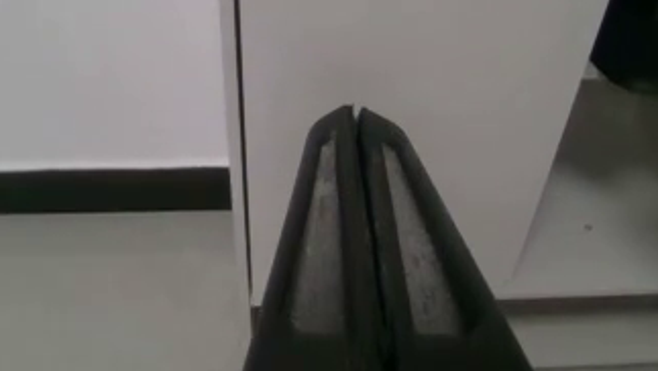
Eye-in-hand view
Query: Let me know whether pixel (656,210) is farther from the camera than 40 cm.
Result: Yes.
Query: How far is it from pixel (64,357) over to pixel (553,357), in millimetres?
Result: Measured in 3D, the distance from pixel (64,357) to pixel (553,357) is 500 mm.
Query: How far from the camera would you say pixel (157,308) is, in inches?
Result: Relative to the camera, pixel (157,308) sits at a depth of 28.4 in.
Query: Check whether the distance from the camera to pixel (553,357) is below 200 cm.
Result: Yes.
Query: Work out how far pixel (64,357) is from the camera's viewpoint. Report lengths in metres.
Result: Pixel (64,357) sits 0.678 m from the camera.
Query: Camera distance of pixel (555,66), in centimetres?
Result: Pixel (555,66) is at a depth of 44.1 cm.
